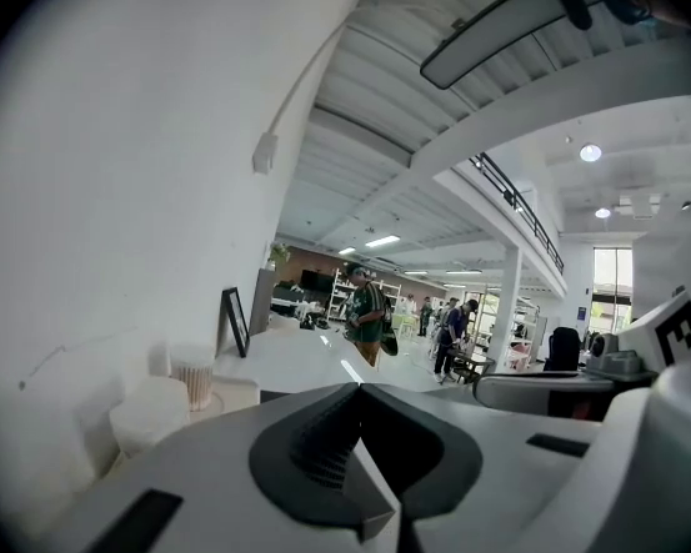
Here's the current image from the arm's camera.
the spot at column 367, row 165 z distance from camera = 86.7 inches.
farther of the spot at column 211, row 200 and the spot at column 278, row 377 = The spot at column 278, row 377.
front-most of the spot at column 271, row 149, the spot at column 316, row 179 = The spot at column 271, row 149.
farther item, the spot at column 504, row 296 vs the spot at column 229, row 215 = The spot at column 504, row 296.
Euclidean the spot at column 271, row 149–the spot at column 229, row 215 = 8.0 inches.
